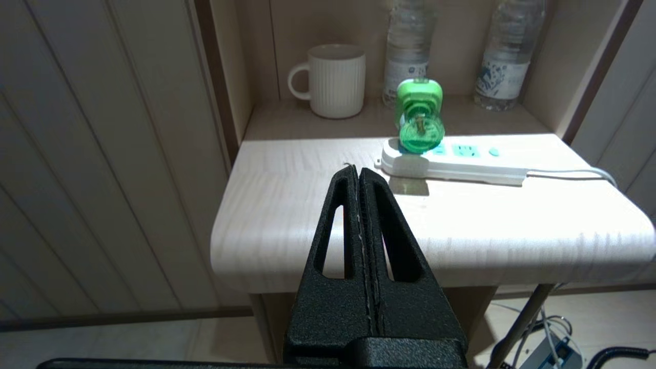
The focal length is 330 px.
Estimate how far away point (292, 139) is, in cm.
48.9
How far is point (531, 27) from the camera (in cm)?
47.0
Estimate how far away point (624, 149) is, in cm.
85.4
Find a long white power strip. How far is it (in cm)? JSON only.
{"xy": [490, 159], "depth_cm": 38.9}
